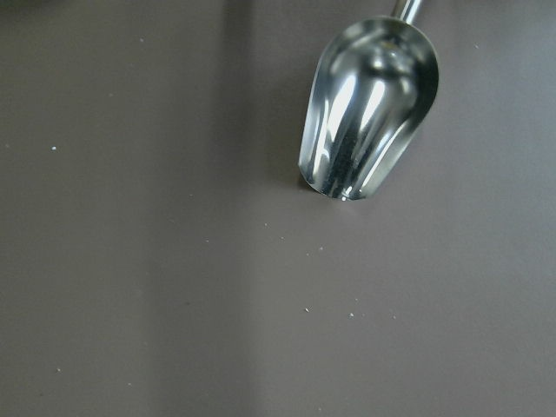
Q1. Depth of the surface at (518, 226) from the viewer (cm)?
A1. 35.4 cm

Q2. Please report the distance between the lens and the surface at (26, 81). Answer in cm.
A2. 36.6 cm

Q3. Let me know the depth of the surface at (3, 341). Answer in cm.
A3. 36.2 cm

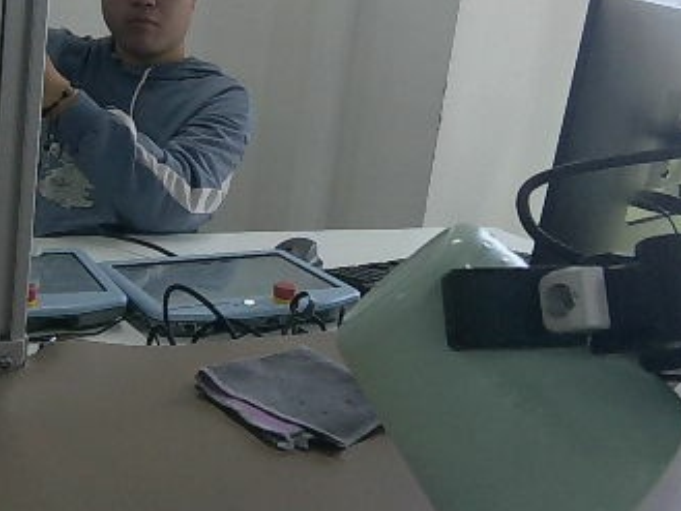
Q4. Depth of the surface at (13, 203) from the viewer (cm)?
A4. 67.2 cm

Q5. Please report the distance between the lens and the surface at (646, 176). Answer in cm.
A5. 121.6 cm

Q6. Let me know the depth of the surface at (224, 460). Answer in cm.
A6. 63.2 cm

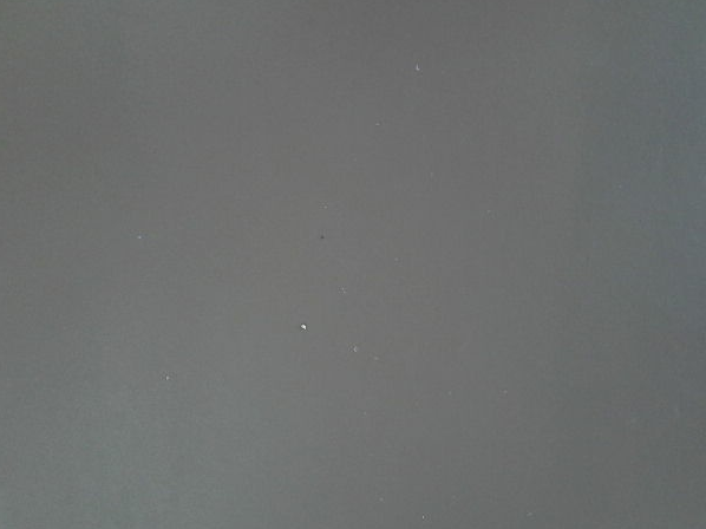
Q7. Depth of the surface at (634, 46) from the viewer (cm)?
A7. 33.5 cm

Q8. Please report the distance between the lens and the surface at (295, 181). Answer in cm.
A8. 35.9 cm

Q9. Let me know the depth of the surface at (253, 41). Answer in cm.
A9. 35.4 cm

